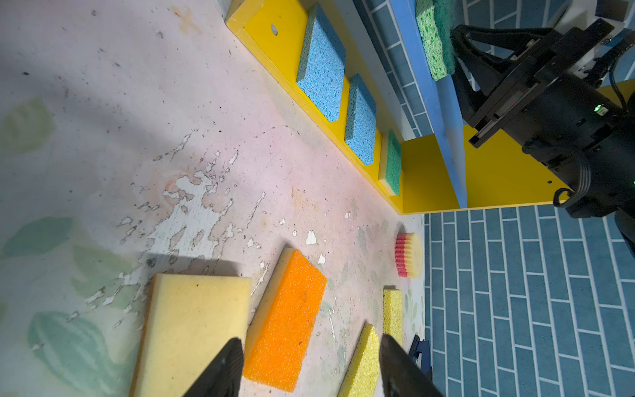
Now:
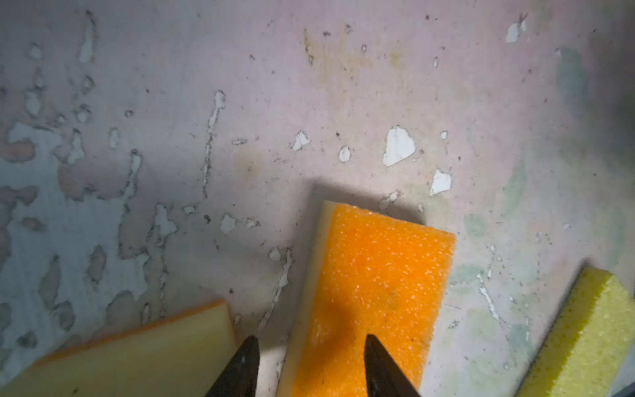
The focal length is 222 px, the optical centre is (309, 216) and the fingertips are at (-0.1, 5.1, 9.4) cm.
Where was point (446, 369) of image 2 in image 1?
[312, 361]
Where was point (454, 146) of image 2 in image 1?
[327, 247]
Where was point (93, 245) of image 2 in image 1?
[201, 228]
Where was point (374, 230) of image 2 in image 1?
[304, 264]
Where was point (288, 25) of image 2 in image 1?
[289, 182]
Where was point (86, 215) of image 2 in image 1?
[204, 215]
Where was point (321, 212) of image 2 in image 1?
[283, 252]
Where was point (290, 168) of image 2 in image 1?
[277, 230]
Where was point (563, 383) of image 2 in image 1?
[356, 382]
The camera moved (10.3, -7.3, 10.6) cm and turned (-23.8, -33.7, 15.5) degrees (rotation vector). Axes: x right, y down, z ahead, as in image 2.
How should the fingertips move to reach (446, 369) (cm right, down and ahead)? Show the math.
In image 1: (312, 361)
Lens distortion: small
Corrected for the turn = (312, 361) rotated by (23.8, 33.7, -15.5) degrees = (480, 245)
Shift in y = 245 - 369 = -124 px
Pixels from centre = 245 - 216 = 29 px
Depth = (focal length × move down - pixels from centre × move ahead) / shift = (222 × (-7.3) - 29 × 10.6) / (-124) = (-1620.6 - 307.4) / (-124) = -1928 / (-124) = 15.5 cm
Right of the camera ≈ 9.6 cm
Down from the camera ≈ 9.8 cm
Offset = (right, down, depth) - fingertips = (9.6, 9.8, 15.5) - (-0.1, 5.1, 9.4) = (9.7, 4.7, 6.1) cm
Between the fingers? no
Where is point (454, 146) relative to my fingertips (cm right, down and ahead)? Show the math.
In image 1: (327, 247)
Lens distortion: small, but non-square pixels can throw off triangulation
Estimated depth ≈ 13.0 cm
Right of the camera ≈ 8.5 cm
Down from the camera ≈ -3.8 cm
Offset = (right, down, depth) - fingertips = (8.5, -3.8, 13.0) - (-0.1, 5.1, 9.4) = (8.6, -8.9, 3.6) cm
Between the fingers? no
